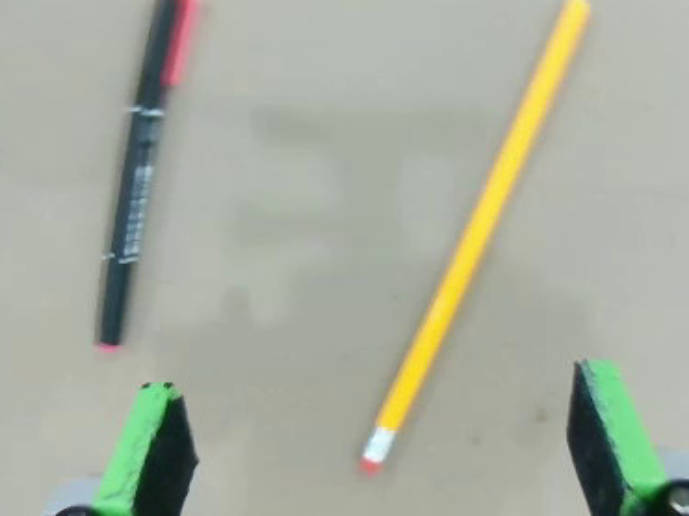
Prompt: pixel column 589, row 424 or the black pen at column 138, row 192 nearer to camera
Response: pixel column 589, row 424

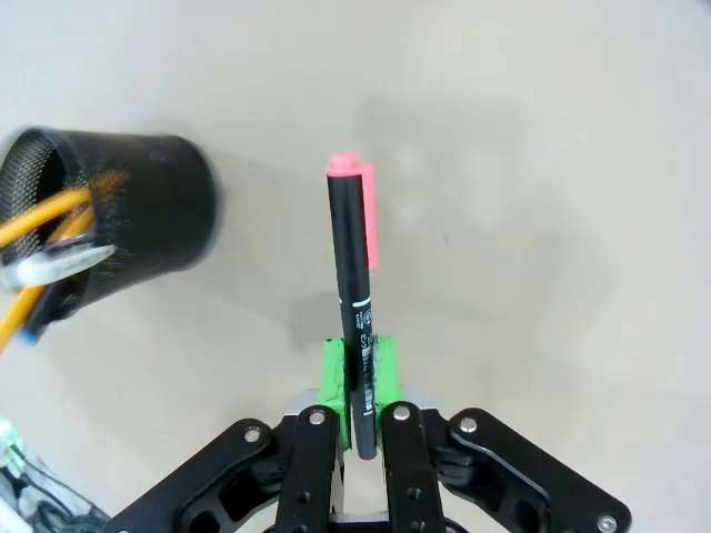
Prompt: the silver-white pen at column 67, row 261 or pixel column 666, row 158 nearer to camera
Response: silver-white pen at column 67, row 261

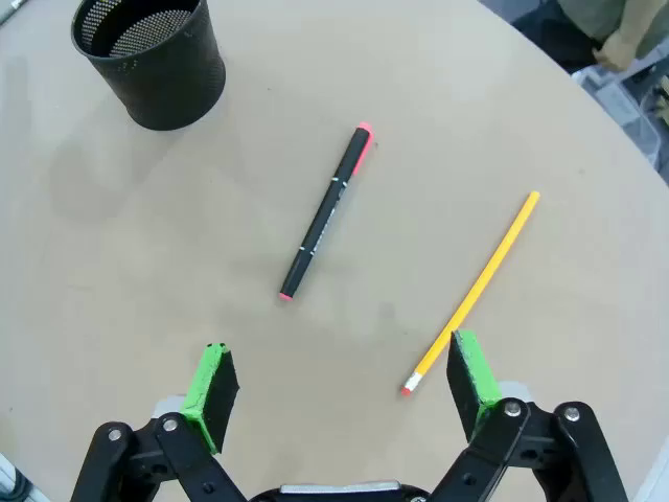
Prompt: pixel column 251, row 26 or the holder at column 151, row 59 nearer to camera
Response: holder at column 151, row 59

